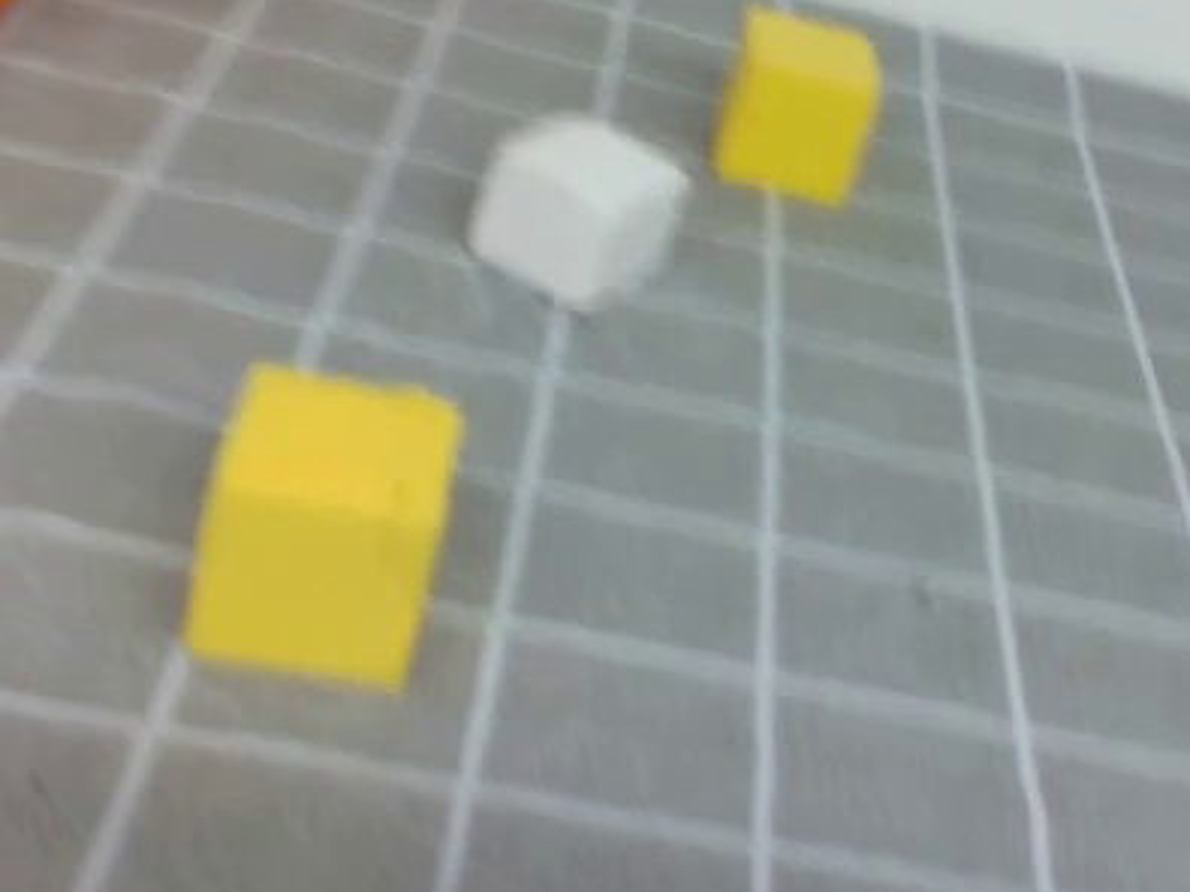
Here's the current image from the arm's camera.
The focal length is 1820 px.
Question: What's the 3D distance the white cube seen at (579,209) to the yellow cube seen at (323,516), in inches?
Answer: Going straight from the white cube seen at (579,209) to the yellow cube seen at (323,516) covers 5 in.

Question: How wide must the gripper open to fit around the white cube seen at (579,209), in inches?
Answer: Width-wise, the white cube seen at (579,209) comes in at 2 in.

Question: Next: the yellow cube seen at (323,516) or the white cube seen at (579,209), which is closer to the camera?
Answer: Weighing the yellow cube seen at (323,516) against the white cube seen at (579,209) for camera distance, the nearer is the yellow cube.

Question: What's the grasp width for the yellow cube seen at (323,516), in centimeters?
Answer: The physical width of the yellow cube seen at (323,516) comes out to 4 cm.

